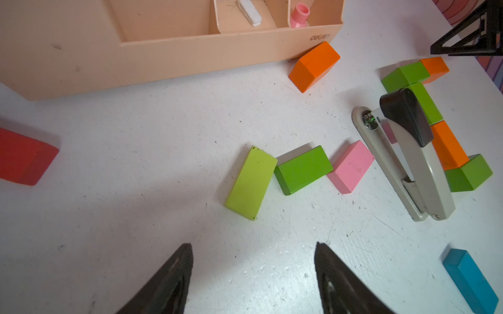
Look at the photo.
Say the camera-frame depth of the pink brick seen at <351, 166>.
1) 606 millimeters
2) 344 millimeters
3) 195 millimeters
3
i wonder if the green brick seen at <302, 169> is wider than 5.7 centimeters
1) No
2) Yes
1
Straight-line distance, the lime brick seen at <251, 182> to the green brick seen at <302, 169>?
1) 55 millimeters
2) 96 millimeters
1
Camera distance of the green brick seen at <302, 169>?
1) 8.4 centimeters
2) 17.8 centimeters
2
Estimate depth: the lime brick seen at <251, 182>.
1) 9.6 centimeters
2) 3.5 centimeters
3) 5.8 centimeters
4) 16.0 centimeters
4
